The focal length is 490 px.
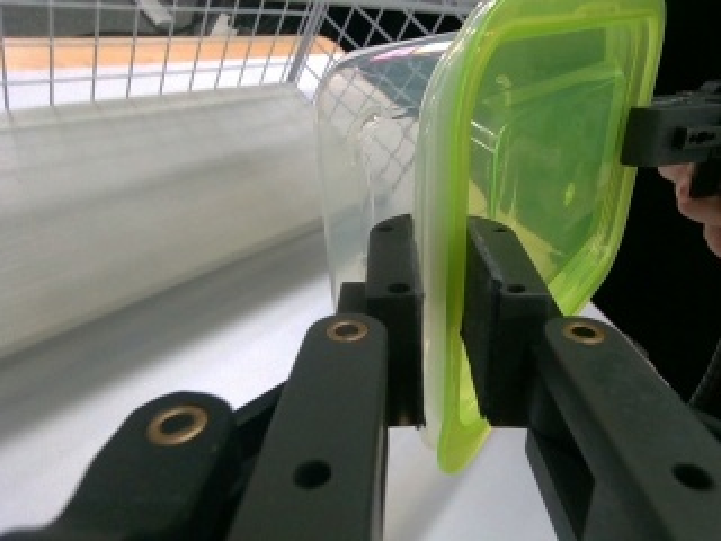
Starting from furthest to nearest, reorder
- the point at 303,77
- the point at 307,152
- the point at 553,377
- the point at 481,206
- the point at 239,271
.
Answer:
1. the point at 303,77
2. the point at 307,152
3. the point at 239,271
4. the point at 481,206
5. the point at 553,377

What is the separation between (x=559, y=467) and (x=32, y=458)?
9.67 inches

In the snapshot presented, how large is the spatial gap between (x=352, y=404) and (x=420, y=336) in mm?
27

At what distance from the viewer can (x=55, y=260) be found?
0.279m

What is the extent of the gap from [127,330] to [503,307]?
0.846ft

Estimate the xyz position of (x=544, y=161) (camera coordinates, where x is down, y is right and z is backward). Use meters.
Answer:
(-0.042, 0.071, -0.183)

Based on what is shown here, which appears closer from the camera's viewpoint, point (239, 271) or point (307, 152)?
point (239, 271)

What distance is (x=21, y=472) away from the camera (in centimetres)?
22.8

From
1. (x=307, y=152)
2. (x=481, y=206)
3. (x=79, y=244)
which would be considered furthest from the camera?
(x=307, y=152)

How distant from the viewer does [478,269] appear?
93mm

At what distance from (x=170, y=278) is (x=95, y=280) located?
3.8 cm

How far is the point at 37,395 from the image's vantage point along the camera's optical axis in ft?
0.814

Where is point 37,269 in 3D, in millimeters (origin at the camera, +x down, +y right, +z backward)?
(-1, -168, -272)

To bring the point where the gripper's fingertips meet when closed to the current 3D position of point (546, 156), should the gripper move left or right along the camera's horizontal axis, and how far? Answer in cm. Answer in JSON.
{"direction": "right", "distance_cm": 5.7}

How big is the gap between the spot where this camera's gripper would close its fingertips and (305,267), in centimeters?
26.8

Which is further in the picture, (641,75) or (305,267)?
(305,267)

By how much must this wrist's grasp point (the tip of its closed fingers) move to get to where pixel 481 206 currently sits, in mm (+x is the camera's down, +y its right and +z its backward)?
(-18, 28, -65)

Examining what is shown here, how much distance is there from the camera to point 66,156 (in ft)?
1.058

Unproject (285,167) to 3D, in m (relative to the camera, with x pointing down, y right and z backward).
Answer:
(-0.083, -0.060, -0.405)

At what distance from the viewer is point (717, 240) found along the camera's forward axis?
0.229m

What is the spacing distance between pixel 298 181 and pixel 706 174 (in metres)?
0.283

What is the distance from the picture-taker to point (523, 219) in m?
0.190

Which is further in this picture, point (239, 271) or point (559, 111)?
point (239, 271)

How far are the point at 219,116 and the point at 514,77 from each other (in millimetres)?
307

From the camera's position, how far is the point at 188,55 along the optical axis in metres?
0.441

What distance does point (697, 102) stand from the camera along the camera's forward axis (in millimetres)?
198

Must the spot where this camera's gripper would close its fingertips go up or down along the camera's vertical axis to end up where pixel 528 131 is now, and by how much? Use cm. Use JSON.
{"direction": "up", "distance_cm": 4.6}
